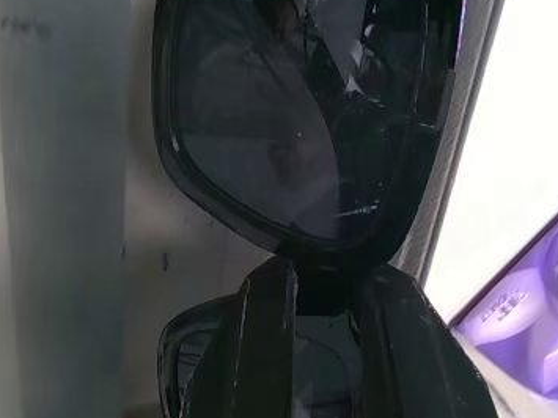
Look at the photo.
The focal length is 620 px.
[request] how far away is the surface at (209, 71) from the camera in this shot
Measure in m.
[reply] Relative to the camera, the surface at (209, 71) sits at a depth of 0.109 m.
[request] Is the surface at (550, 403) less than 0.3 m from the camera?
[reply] yes
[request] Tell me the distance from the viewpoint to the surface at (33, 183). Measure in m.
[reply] The depth at the surface at (33, 183) is 0.117 m.
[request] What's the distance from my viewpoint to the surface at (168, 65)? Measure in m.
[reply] The range from the camera to the surface at (168, 65) is 0.109 m.
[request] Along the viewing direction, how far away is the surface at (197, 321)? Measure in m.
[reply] In camera coordinates, the surface at (197, 321) has a depth of 0.132 m.
